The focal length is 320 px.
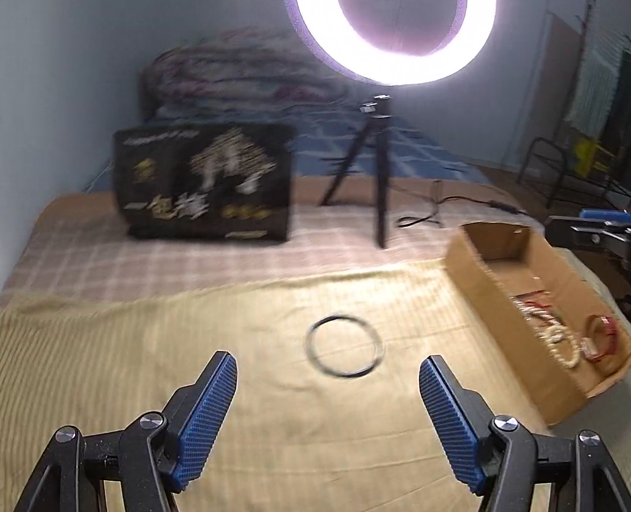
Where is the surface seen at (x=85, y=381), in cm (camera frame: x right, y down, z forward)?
(-20.7, 10.7, 21.2)

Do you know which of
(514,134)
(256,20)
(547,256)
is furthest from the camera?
(514,134)

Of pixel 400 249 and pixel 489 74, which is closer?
pixel 400 249

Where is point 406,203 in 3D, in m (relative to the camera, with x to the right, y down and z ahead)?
(0.159, -0.093, 0.535)

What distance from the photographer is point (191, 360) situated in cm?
25.3

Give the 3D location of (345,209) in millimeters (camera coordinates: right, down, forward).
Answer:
(46, -72, 493)

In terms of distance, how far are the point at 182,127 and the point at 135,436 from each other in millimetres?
353

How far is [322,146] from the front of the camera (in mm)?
788

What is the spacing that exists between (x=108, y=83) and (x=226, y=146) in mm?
606

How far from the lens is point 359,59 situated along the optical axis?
0.311 m

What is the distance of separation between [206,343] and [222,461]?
11.2 centimetres

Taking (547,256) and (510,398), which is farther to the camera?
(547,256)

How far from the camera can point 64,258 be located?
333mm

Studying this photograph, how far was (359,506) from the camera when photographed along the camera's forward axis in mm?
171

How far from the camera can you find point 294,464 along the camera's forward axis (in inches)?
7.66

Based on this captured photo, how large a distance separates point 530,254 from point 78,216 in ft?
2.333

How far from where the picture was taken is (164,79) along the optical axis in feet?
2.769

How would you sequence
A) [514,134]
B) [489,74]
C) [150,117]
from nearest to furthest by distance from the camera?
1. [150,117]
2. [489,74]
3. [514,134]

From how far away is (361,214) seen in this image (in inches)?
19.27

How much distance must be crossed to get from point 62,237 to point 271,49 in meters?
0.871

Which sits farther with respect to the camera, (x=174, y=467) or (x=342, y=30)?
(x=342, y=30)

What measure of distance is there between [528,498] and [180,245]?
407mm

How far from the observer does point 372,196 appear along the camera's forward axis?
543mm
